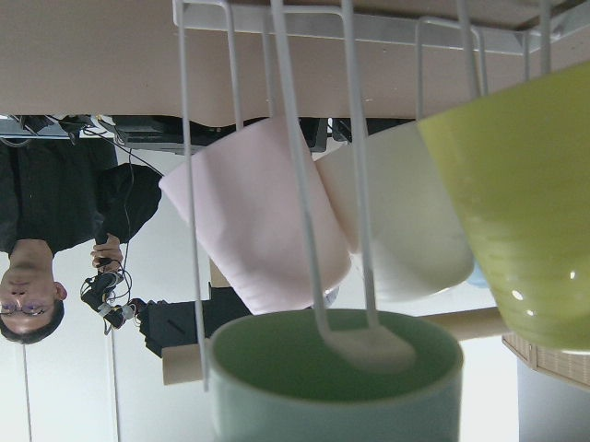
[request] Depth estimate for the point at (399,174), please. Report lengths in centimeters. Number only.
[reply] 20.3
[request] Depth estimate for the point at (133,111), please. Report lengths in centimeters. Number only.
[reply] 44.9
[request] Depth estimate for the point at (217,68), please. Report lengths in centimeters. Number only.
[reply] 33.0
[request] Depth estimate for the point at (114,96), please. Report lengths in centimeters. Number only.
[reply] 39.1
[request] Depth estimate for the point at (25,123), please. Report lengths in centimeters. Number only.
[reply] 65.8
